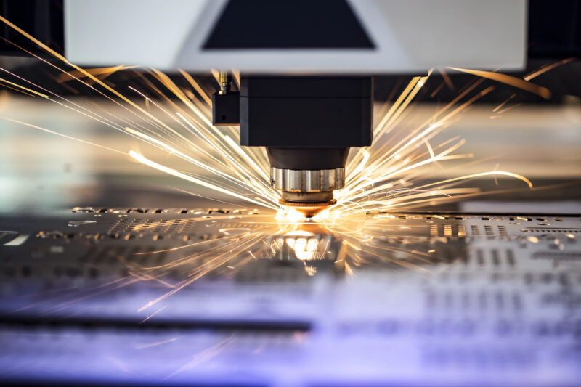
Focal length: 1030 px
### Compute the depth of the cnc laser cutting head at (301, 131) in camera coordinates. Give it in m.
0.601 m.

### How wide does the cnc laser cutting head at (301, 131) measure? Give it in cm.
8.4 cm.

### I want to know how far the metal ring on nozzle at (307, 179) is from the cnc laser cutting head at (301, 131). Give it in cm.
4.1 cm.

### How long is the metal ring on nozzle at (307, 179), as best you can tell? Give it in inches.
1.8 in.

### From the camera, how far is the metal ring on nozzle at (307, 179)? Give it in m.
0.631 m.

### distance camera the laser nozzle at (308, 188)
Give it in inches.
24.9 in.

